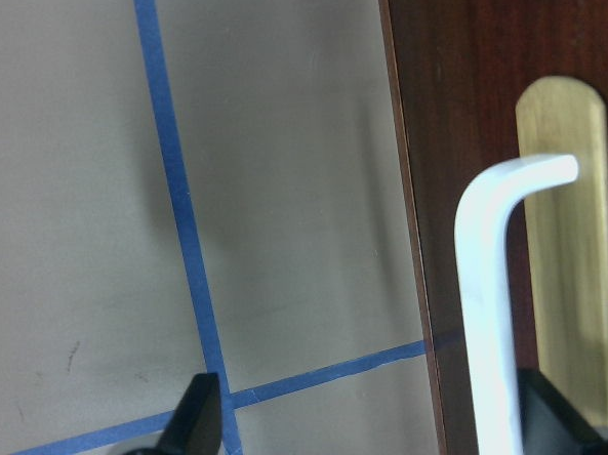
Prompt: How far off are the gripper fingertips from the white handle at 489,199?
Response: approx. 0.07m

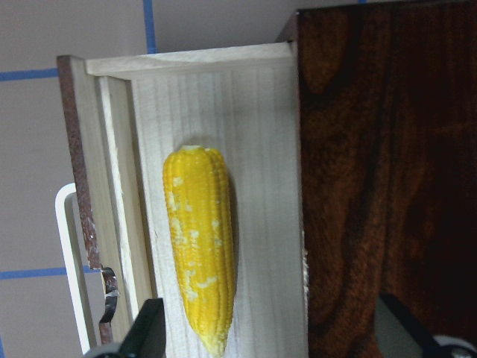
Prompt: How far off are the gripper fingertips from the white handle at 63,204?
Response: approx. 0.18m

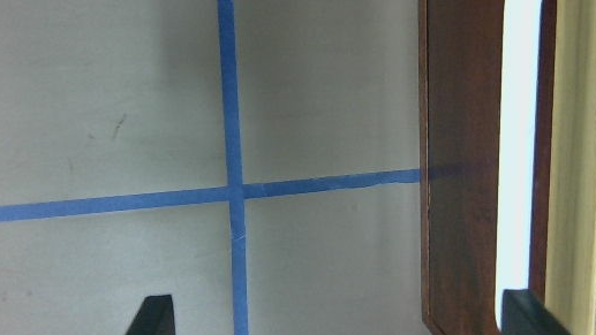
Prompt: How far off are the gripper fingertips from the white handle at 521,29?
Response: approx. 0.12m

